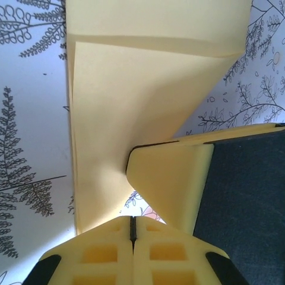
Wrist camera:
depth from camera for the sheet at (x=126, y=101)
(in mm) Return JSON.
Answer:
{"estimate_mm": 97}
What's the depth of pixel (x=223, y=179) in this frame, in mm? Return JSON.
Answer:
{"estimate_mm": 76}
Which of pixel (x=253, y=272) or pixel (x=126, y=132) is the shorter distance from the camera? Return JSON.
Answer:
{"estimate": "pixel (x=253, y=272)"}
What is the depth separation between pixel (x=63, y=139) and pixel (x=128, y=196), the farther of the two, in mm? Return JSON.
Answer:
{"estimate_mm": 29}
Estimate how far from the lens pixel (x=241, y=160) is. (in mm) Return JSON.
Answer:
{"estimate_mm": 75}
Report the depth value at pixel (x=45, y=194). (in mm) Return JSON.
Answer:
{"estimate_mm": 85}
